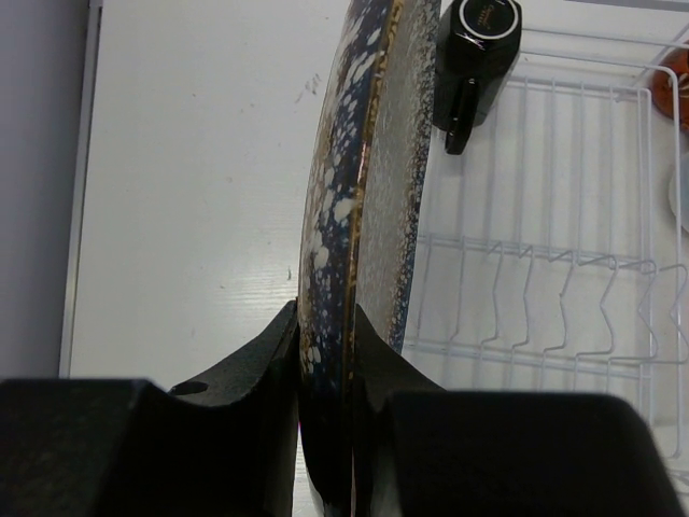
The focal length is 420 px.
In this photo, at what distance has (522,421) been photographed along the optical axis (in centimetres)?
3.2

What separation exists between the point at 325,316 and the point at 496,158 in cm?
41.8

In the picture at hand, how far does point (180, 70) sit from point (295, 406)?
1.574 ft

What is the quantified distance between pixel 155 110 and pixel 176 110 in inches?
0.91

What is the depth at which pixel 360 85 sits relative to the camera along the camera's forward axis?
0.302ft

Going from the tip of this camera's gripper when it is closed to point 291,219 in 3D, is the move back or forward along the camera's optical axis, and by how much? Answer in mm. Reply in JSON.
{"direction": "forward", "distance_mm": 294}

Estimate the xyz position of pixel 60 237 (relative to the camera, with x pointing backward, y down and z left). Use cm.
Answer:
(-46.7, -2.7, 31.6)

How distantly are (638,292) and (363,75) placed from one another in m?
0.46

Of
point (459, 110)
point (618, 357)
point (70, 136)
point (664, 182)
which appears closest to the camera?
point (459, 110)

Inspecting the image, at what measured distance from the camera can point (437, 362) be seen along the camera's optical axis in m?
0.42

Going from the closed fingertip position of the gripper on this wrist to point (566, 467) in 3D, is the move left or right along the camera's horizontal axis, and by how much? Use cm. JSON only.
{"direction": "right", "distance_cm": 2.2}

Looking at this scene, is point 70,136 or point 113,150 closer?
point 113,150

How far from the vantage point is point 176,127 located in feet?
1.52

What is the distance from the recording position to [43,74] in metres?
0.45

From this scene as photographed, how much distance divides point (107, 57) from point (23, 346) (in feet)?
1.07

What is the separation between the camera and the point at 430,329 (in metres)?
0.42

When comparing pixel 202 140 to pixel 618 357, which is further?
pixel 202 140

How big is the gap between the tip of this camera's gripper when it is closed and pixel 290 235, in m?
0.30

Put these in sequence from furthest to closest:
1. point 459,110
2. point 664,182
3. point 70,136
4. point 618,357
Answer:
point 70,136 > point 664,182 > point 618,357 > point 459,110

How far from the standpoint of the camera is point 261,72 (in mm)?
475

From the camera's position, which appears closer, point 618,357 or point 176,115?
point 618,357

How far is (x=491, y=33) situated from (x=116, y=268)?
41.3 centimetres

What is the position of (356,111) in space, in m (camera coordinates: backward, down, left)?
(-0.091, -0.032, -0.003)

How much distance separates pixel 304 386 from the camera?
102 mm

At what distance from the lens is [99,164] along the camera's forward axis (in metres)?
0.46

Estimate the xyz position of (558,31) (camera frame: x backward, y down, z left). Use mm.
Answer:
(-482, -265, -249)

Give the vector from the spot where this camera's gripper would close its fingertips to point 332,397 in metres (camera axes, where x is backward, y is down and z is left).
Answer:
(0.054, 0.013, -0.003)
